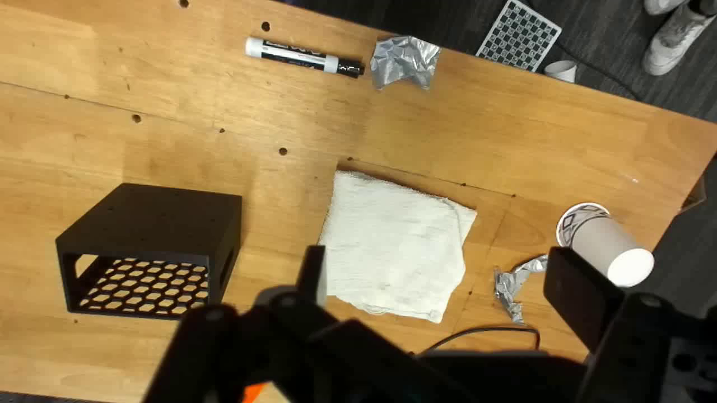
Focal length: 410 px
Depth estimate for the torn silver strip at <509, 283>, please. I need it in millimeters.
Approximately 563 millimetres.
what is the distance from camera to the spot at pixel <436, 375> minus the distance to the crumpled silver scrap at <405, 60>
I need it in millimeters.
Approximately -354 millimetres.
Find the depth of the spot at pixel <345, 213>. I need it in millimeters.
Approximately 482 millimetres.
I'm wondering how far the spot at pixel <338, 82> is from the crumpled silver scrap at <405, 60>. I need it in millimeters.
Approximately 75 millimetres.
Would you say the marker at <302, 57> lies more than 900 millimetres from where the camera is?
Nope.
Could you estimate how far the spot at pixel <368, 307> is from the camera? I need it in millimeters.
Approximately 564 millimetres.
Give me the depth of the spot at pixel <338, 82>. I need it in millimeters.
Approximately 442 millimetres.
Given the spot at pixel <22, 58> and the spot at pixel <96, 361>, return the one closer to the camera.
The spot at pixel <22, 58>.
